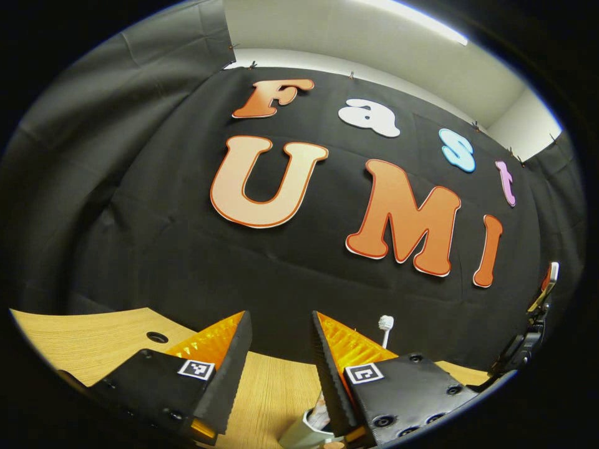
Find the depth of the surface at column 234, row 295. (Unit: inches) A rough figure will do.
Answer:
20 inches
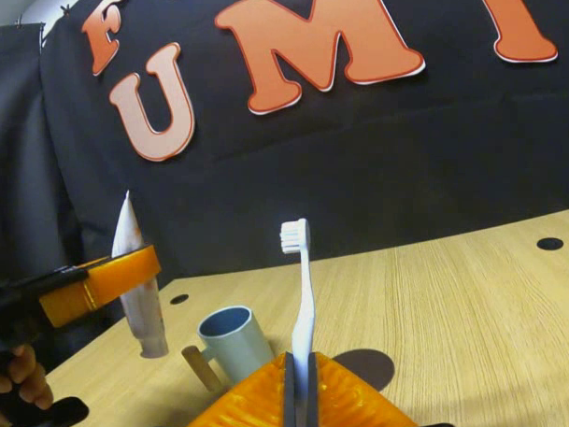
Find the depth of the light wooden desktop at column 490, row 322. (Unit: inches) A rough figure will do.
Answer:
12 inches
